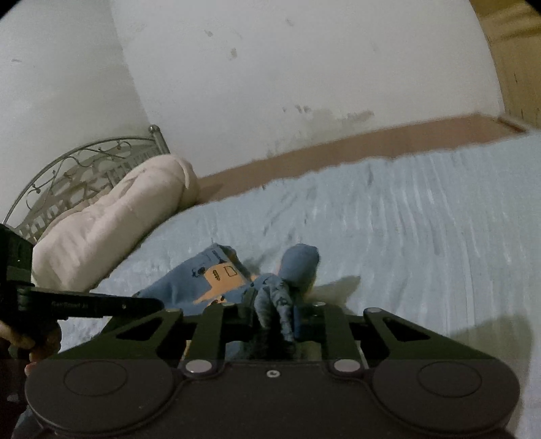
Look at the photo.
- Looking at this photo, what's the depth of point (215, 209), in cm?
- Around 68.1 centimeters
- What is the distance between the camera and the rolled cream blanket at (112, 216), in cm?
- Around 67.0 centimeters
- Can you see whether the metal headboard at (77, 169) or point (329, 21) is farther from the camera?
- The metal headboard at (77, 169)
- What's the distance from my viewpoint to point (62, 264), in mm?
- Around 502 millimeters
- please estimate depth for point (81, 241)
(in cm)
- Around 57.1 centimeters
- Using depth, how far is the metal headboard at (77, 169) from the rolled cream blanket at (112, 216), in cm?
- Around 109.4 centimeters
